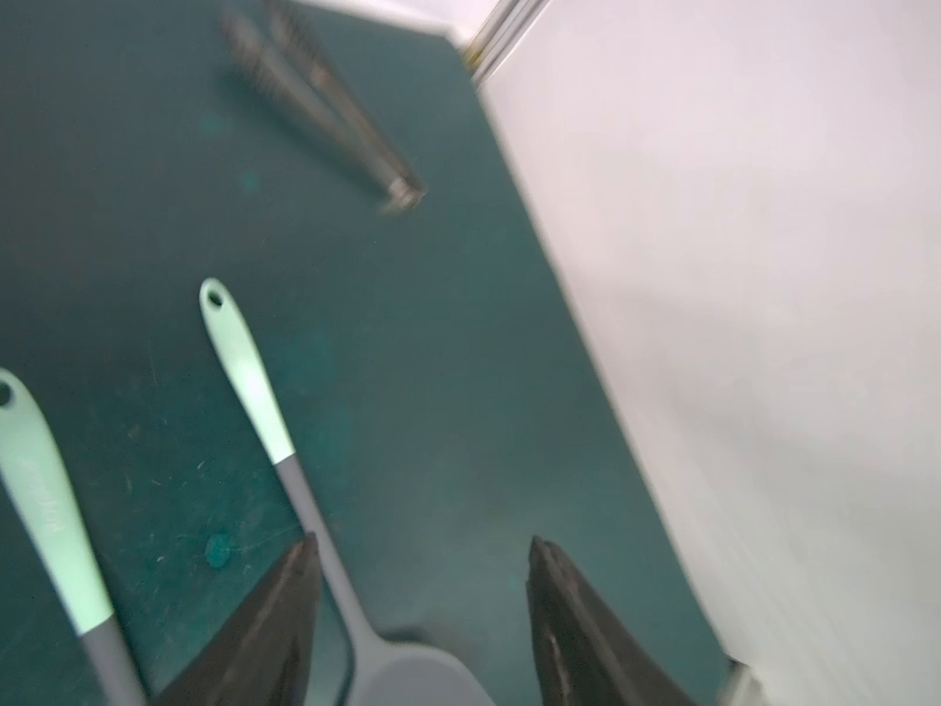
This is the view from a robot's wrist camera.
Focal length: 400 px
**Question:** how far is the hand from the spatula @ (402, 672) at the finger tips
A rough figure will do. Use a full sentence.
**Answer:** The straight-line distance between the gripper tips and the spatula @ (402, 672) is 188 mm.

